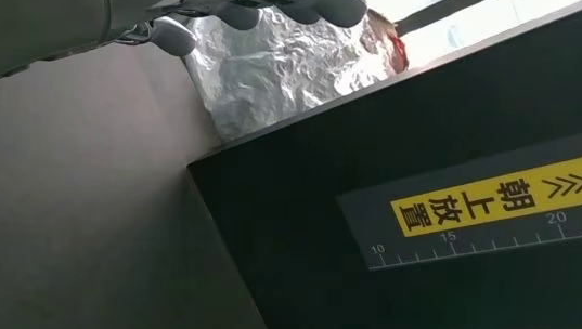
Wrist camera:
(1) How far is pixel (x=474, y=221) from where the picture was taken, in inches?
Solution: 9.6 in
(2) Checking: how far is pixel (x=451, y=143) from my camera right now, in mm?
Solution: 234 mm
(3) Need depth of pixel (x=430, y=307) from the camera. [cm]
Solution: 27.0 cm
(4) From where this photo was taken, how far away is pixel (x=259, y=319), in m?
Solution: 0.325 m
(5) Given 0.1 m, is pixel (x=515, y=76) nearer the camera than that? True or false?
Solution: False
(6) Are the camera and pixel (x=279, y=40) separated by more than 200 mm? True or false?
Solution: True
